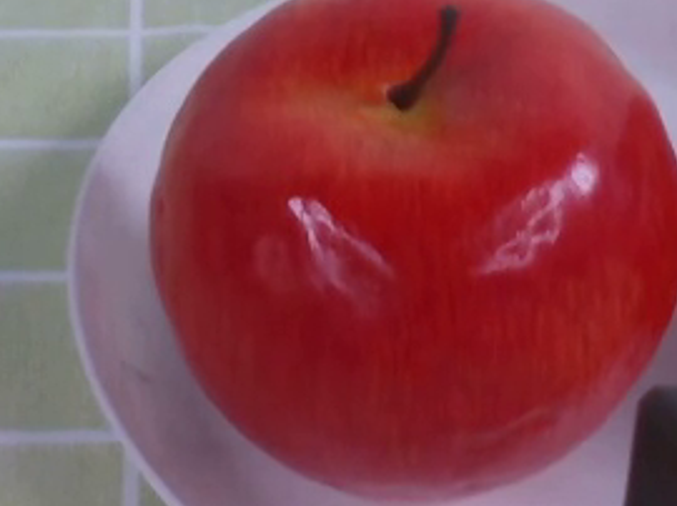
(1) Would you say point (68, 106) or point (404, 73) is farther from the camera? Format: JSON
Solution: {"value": "point (68, 106)"}
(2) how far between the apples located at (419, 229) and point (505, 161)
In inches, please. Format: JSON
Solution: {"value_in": 0.6}
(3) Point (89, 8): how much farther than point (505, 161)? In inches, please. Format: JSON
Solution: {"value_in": 5.6}
